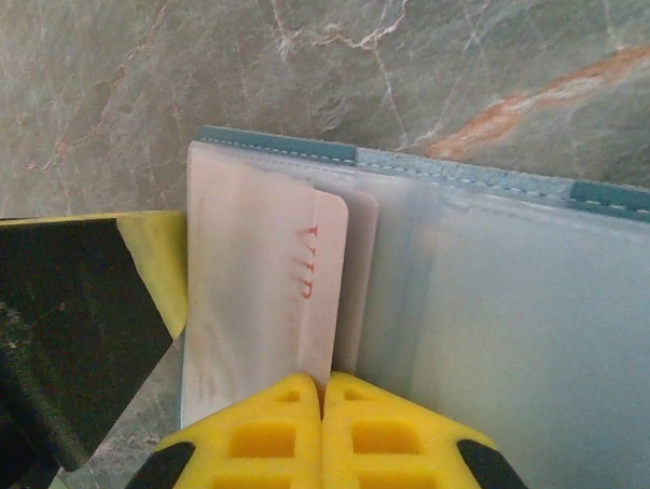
Q1. what depth is the teal card holder located at (275,144) at
(Unit: meters) Just the number.
A1. 0.110

Q2. Figure out whether point (163,184) or point (225,374) is nearer the camera.
A2. point (225,374)

Q3. For this image, determine the depth of point (564,103). (Unit: meters) Just the number.
A3. 0.069

